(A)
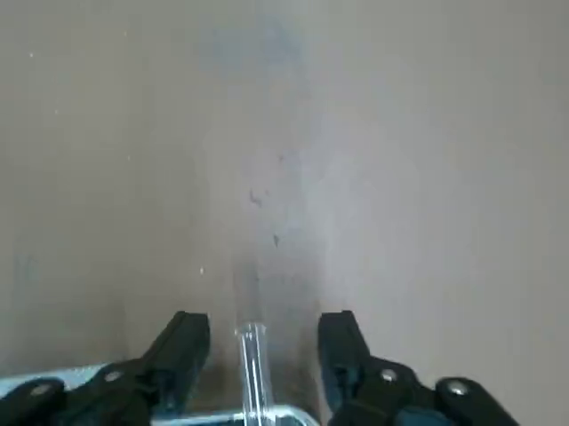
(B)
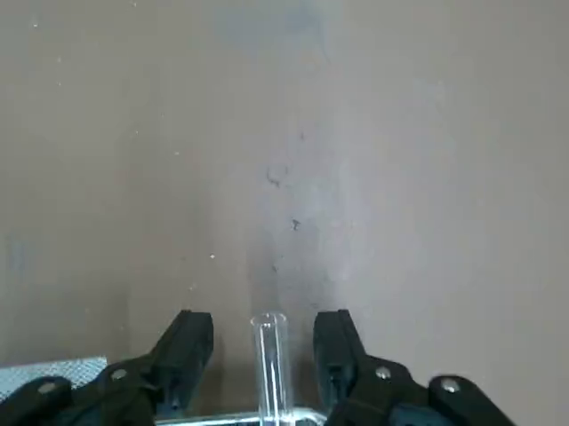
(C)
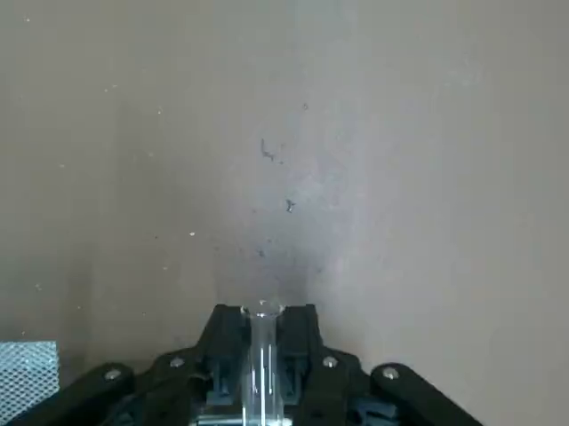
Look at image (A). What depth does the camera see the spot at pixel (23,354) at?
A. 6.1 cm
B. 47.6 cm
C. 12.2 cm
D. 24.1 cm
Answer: D
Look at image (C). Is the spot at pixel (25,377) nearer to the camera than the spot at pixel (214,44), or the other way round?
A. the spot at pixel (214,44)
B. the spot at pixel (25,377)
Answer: B
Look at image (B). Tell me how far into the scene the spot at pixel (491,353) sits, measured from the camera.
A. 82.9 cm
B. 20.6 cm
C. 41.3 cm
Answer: B
